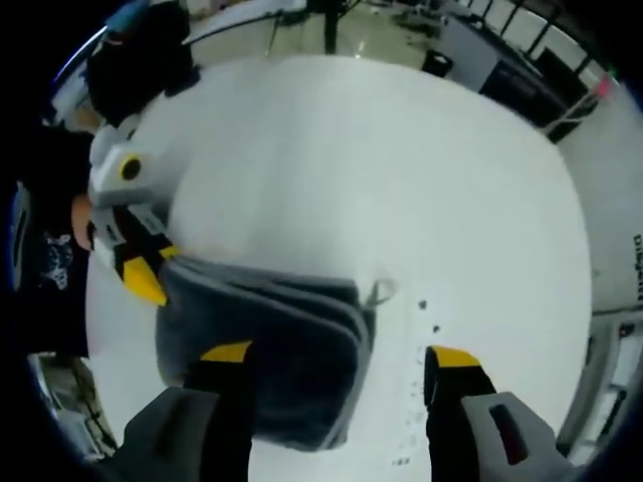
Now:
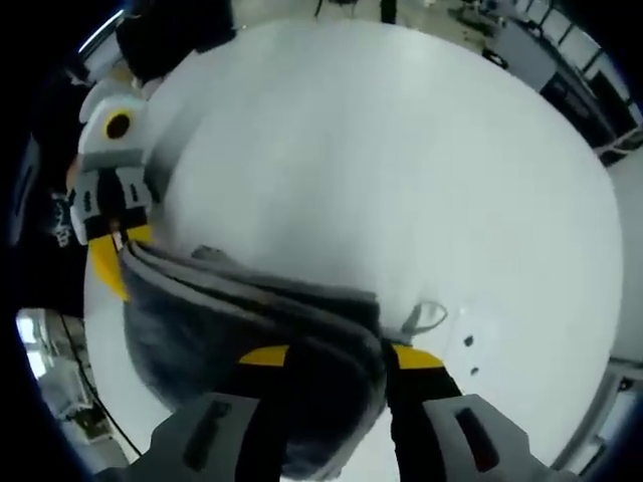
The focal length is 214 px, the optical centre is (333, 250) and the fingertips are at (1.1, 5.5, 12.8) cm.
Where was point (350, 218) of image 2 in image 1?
[316, 221]
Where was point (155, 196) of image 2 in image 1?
[164, 225]
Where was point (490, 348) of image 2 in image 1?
[450, 313]
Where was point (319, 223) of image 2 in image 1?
[294, 228]
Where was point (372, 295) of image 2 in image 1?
[351, 281]
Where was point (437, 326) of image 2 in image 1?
[395, 297]
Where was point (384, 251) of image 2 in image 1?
[344, 243]
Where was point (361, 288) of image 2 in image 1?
[339, 275]
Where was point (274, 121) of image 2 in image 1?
[249, 153]
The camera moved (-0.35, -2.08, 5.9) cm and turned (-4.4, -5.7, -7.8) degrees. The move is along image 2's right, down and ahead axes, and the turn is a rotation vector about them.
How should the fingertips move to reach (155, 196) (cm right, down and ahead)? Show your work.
Same point in image 1: (164, 225)
Lens distortion: too large to triangulate
Depth by eye ≈ 17.9 cm
Right of the camera ≈ -20.9 cm
Down from the camera ≈ -6.4 cm
Offset = (right, down, depth) - fingertips = (-20.9, -6.4, 17.9) - (1.1, 5.5, 12.8) = (-22.0, -11.9, 5.1) cm
If I closed now, would that point be between the fingertips? no
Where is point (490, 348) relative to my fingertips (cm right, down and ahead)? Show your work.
Same point in image 1: (450, 313)
Lens distortion: too large to triangulate
Depth by eye ≈ 14.5 cm
Right of the camera ≈ 14.8 cm
Down from the camera ≈ 9.2 cm
Offset = (right, down, depth) - fingertips = (14.8, 9.2, 14.5) - (1.1, 5.5, 12.8) = (13.7, 3.7, 1.7) cm
If I closed now, would that point be between the fingertips? no
